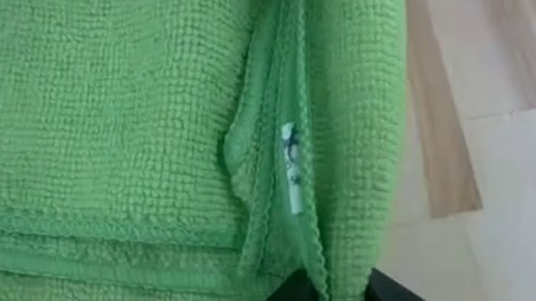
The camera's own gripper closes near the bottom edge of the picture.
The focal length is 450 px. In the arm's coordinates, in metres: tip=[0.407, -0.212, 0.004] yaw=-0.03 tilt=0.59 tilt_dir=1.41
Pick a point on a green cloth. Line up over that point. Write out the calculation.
Green cloth: at (74, 87)
Spot straight below the gripper: (332, 289)
Gap right in the picture ≈ -0.068 m
Gap up in the picture ≈ 0.053 m
Picture right, in the arm's axes = (cos(yaw), sin(yaw)) = (cos(-0.03), sin(-0.03)) = (1.000, -0.030)
Picture up, in the arm's axes = (-sin(yaw), cos(yaw)) = (0.030, 1.000)
Move = gap right · picture right + gap up · picture up = -0.068 · (1.000, -0.030) + 0.053 · (0.030, 1.000) = (-0.066, 0.055) m
Target = tip + move = (0.407, -0.212) + (-0.066, 0.055) = (0.341, -0.157) m
Distance to move = √((-0.066)² + 0.055²) = 0.086 m
Lined up before the move (within 0.02 m)? 0.086 ≥ 0.02, so no
